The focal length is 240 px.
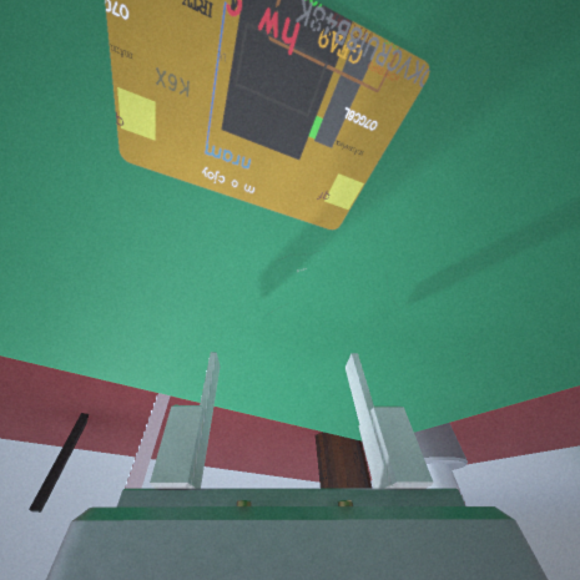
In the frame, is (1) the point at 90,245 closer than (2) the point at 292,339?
Yes

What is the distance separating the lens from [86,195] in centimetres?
8.9

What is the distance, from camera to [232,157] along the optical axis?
0.276 ft

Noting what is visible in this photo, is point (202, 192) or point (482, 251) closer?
point (202, 192)

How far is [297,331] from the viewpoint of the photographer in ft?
0.510

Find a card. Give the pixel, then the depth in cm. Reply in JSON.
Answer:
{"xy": [248, 82], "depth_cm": 7.1}

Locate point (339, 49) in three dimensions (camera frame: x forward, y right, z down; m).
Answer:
(0.069, 0.012, -0.065)

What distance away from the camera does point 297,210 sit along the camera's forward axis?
0.099 m

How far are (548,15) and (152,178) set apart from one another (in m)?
0.121

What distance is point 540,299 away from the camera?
14.6cm

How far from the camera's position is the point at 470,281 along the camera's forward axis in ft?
0.437

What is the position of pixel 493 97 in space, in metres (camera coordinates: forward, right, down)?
(0.081, 0.059, -0.057)

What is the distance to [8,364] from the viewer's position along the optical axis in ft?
4.638

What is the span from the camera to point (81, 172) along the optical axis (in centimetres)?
8.3

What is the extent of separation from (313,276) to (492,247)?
0.080 m

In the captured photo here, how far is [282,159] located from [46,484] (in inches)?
114.48

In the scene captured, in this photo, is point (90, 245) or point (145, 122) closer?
point (145, 122)

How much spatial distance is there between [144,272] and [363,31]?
0.396 ft
